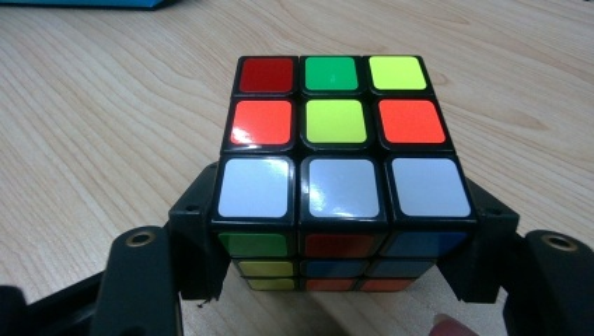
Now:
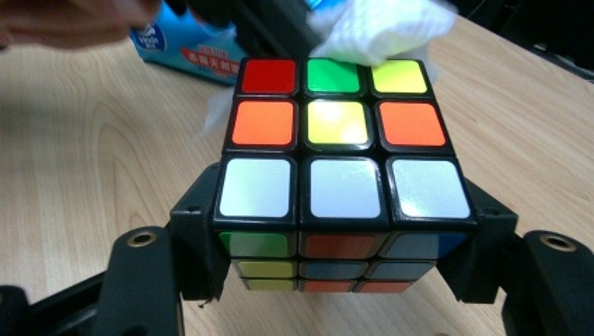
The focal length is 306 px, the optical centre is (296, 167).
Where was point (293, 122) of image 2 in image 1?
moved
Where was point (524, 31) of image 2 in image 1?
out of view
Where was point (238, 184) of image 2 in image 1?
moved
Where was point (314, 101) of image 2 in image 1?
moved
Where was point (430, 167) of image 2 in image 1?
moved
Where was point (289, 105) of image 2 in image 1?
moved
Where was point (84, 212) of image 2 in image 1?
out of view
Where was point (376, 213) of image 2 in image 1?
moved
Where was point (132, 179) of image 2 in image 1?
out of view
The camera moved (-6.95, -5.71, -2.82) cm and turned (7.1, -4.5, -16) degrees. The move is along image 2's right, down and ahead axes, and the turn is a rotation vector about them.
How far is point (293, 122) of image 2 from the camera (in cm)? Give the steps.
Match in image 1: it moved, so can't triangulate
Depth by eye: about 6.9 cm
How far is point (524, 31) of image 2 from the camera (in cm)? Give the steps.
Match in image 1: out of view, so can't triangulate
Depth by eye: about 152.8 cm
